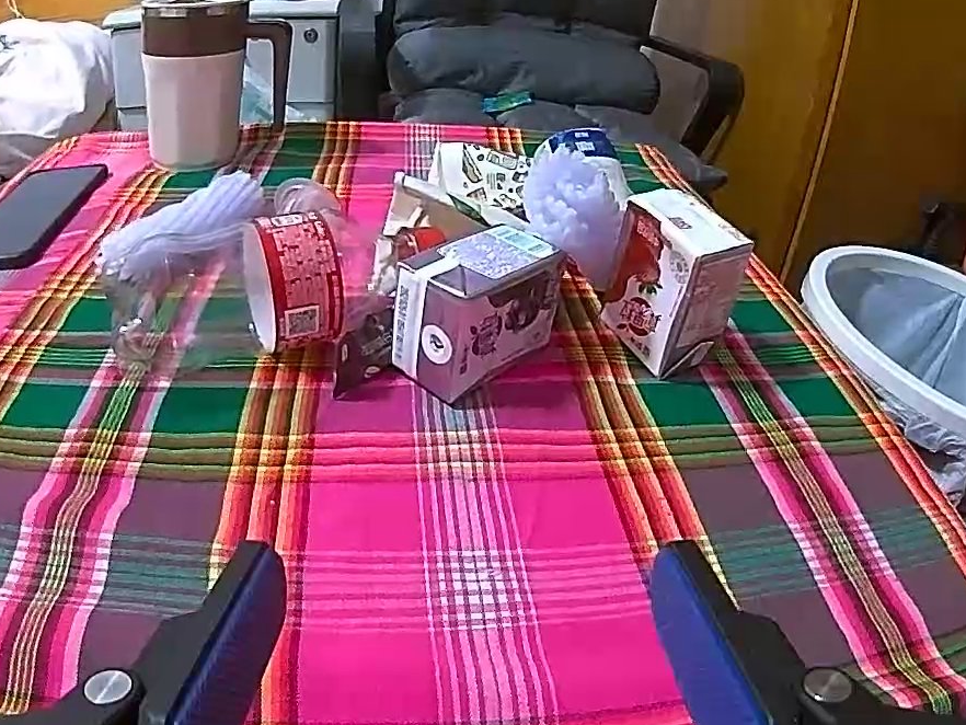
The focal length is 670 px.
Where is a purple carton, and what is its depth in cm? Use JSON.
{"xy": [476, 314], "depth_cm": 25.8}
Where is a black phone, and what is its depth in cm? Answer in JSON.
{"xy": [27, 216], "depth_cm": 38.9}
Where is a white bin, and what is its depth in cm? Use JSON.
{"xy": [953, 353], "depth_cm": 45.4}
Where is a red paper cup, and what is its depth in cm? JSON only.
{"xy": [296, 285], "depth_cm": 26.5}
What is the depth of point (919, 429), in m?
0.31
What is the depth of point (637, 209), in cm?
28.7
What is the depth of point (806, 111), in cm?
67.6
